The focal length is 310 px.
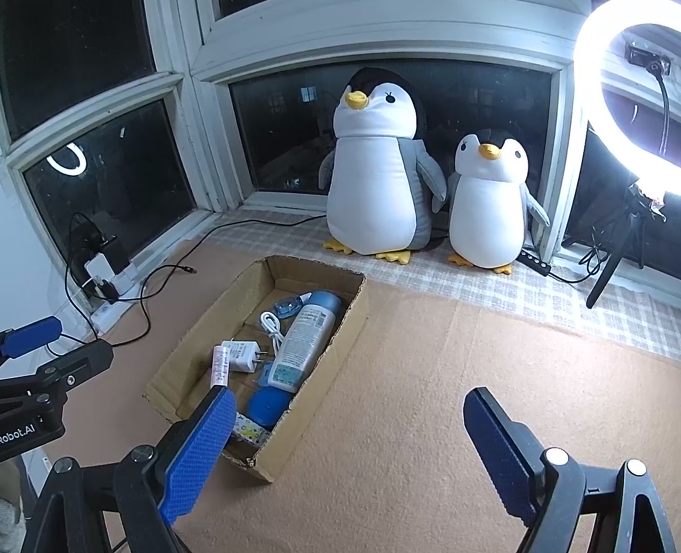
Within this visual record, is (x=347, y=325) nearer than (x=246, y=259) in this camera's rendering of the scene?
Yes

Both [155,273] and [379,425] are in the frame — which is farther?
[155,273]

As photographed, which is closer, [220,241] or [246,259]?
[246,259]

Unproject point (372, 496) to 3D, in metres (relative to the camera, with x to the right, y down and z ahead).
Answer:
(0.028, 0.201, 0.236)

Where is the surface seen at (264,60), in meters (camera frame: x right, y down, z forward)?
(-0.139, -0.397, 0.464)

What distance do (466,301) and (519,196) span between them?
0.562 feet

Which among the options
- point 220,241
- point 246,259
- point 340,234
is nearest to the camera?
point 340,234

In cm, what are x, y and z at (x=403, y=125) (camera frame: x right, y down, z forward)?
(8.8, -21.6, 40.5)

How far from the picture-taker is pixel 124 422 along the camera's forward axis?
0.32 m

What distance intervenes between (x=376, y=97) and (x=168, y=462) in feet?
1.48

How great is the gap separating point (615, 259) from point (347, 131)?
0.44m

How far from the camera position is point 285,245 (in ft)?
1.91

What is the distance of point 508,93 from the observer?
37.7cm

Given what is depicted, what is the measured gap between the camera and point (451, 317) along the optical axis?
39.6 centimetres

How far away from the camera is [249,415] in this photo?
298 mm

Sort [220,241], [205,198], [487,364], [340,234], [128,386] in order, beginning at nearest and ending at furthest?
1. [487,364]
2. [128,386]
3. [340,234]
4. [220,241]
5. [205,198]

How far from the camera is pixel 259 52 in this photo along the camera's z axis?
1.481 feet

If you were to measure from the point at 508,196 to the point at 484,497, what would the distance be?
37.0 cm

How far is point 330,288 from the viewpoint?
1.406ft

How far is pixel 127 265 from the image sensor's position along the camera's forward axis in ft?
1.70

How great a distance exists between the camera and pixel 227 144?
65.5 centimetres

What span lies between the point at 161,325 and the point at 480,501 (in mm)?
508

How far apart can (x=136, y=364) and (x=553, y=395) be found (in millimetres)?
571
